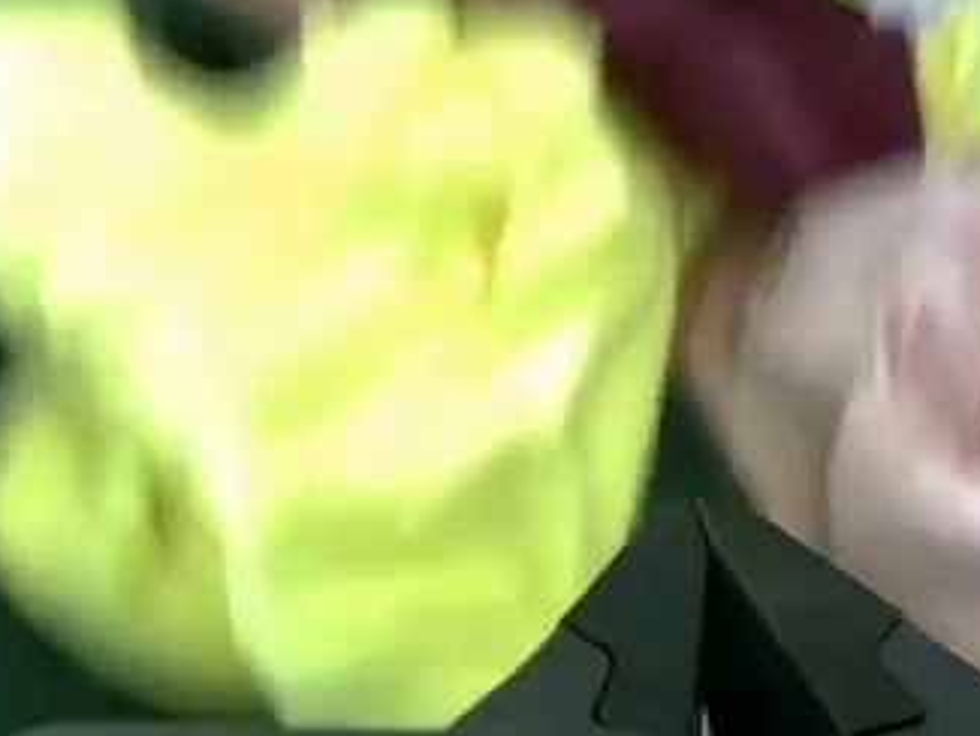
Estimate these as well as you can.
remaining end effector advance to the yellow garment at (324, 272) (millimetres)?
109 mm
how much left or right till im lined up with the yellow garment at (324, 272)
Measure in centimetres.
left 6.9 cm
